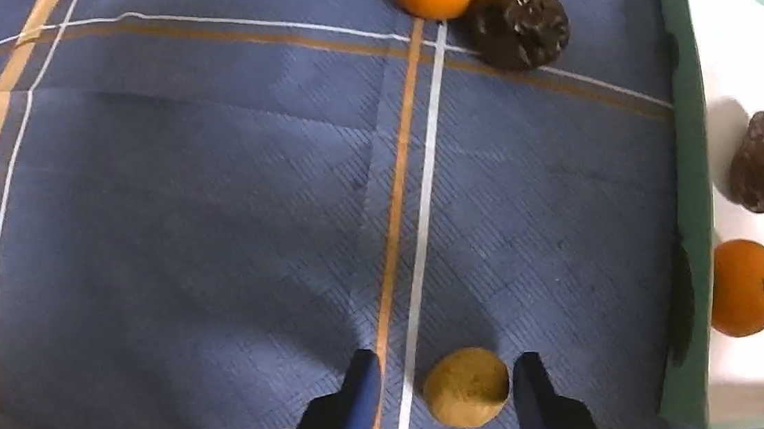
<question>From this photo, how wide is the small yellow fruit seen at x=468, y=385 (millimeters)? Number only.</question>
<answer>26</answer>
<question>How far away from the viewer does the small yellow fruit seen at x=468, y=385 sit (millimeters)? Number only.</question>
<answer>119</answer>
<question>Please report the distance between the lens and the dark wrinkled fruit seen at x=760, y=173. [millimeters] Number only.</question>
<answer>136</answer>
